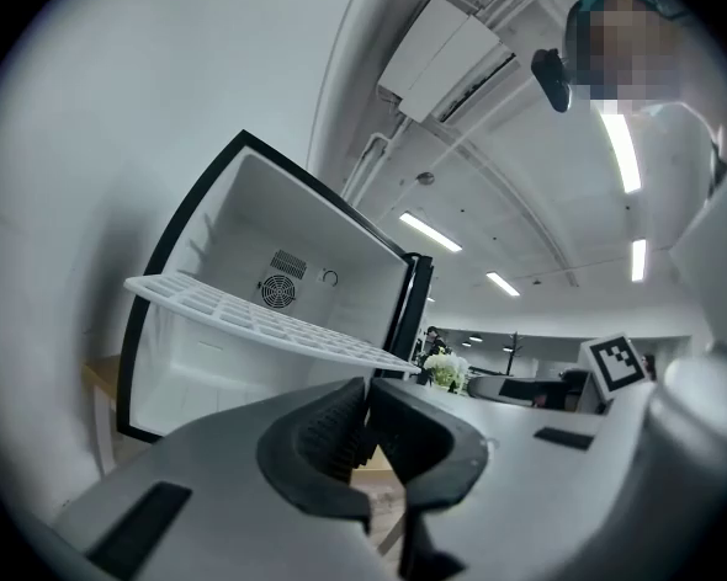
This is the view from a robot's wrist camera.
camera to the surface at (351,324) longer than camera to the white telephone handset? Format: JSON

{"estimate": null}

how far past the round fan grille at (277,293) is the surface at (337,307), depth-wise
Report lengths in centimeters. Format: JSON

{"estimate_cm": 9.4}

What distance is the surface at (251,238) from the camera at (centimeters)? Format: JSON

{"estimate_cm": 31.9}

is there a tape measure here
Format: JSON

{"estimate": false}

